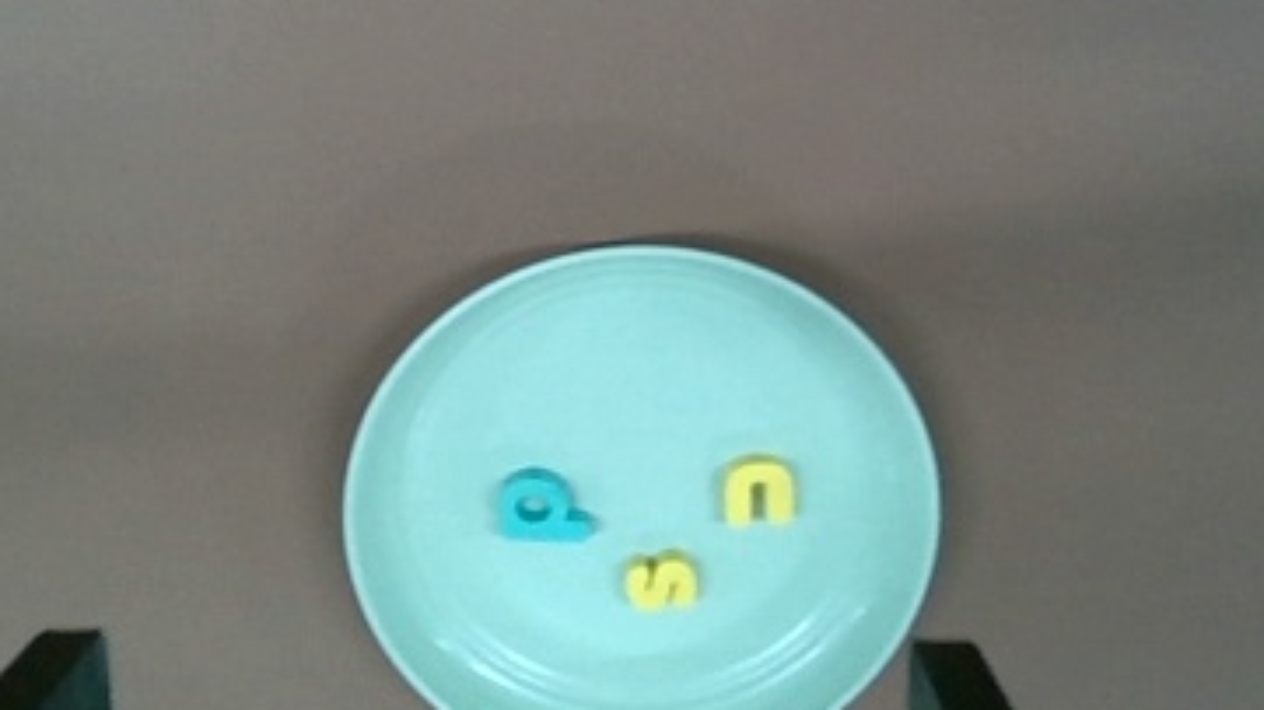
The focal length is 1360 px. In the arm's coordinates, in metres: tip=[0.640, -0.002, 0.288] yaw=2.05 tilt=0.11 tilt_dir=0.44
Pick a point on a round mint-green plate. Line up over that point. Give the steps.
Round mint-green plate: at (646, 470)
Going straight down, the gripper lands at: (572, 164)
Error right in the image: about 0.023 m
Error up in the image: about -0.108 m
Image right, in the arm's axes = (cos(yaw), sin(yaw)) = (cos(2.05), sin(2.05)) = (-0.461, 0.887)
Image up, in the arm's axes = (-sin(yaw), cos(yaw)) = (-0.887, -0.461)
Move = error right * image right + error up * image up = 0.023 * (-0.461, 0.887) + (-0.108) * (-0.887, -0.461) = (0.085, 0.070) m
Goal = tip + move = (0.640, -0.002) + (0.085, 0.070) = (0.725, 0.068) m
Length of the move = sqrt(0.085^2 + 0.070^2) = 0.110 m
Lined up to begin with (within 0.02 m)? 0.110 >= 0.02, so no
